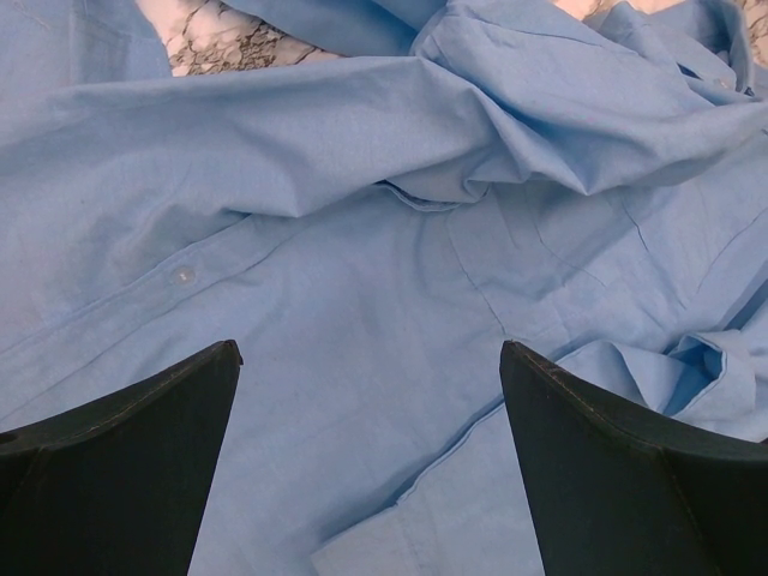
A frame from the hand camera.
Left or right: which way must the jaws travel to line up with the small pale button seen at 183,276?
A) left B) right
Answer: A
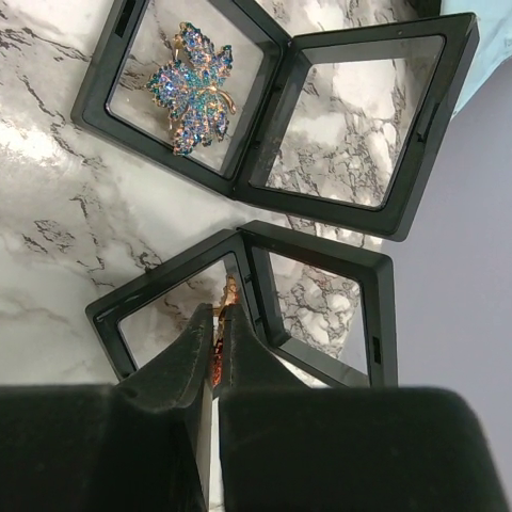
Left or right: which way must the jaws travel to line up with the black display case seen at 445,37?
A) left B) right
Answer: B
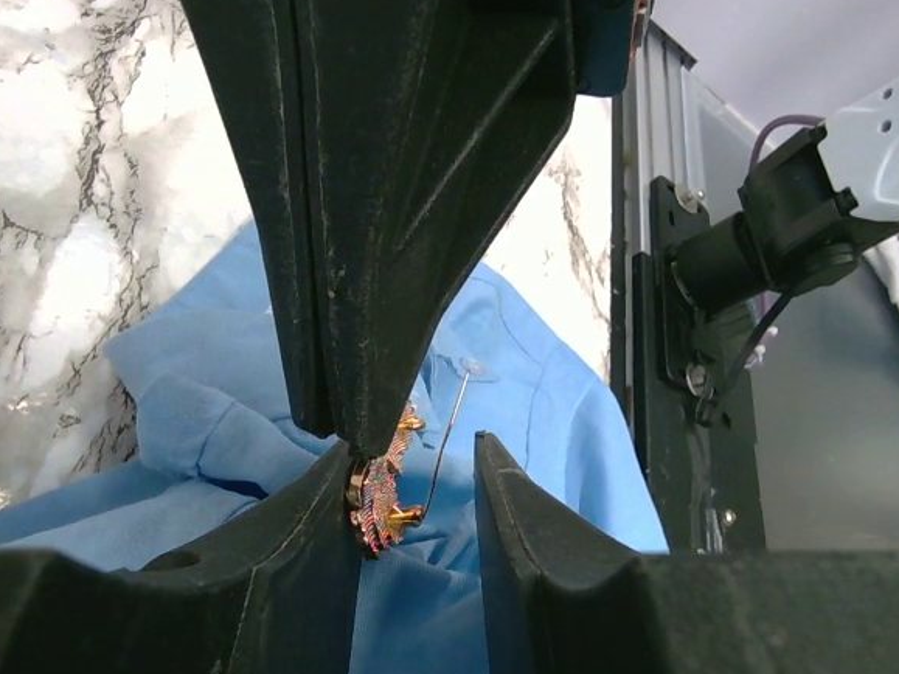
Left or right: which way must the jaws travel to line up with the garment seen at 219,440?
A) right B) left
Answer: B
